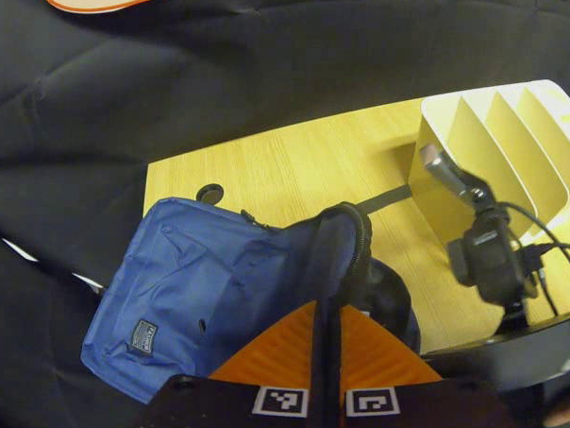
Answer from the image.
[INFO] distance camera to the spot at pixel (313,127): 25.3 in
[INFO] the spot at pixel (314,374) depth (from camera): 3.4 in
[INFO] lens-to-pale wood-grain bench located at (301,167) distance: 23.4 in
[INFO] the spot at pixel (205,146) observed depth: 25.6 in
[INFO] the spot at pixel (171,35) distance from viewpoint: 14.0 in
